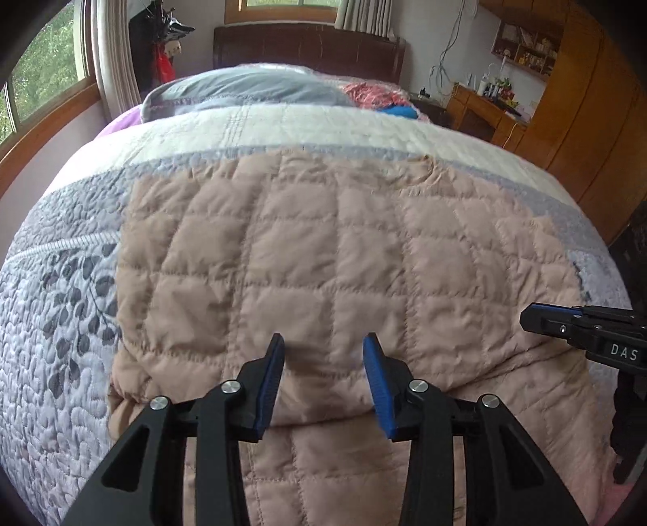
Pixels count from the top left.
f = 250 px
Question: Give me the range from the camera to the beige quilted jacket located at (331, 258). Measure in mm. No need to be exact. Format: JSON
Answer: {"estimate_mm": 153}

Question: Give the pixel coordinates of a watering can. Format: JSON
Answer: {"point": null}

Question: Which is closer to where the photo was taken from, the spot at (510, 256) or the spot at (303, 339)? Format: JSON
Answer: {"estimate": "spot at (303, 339)"}

